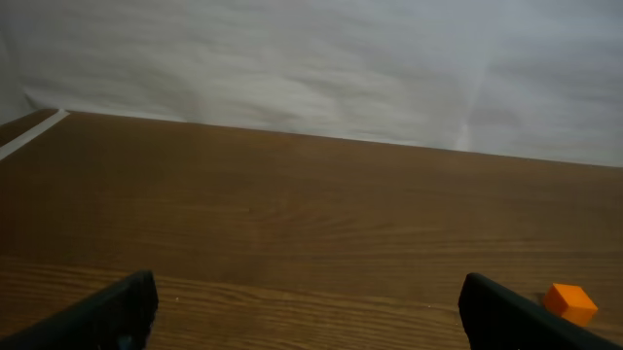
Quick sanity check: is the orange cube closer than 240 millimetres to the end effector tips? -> no
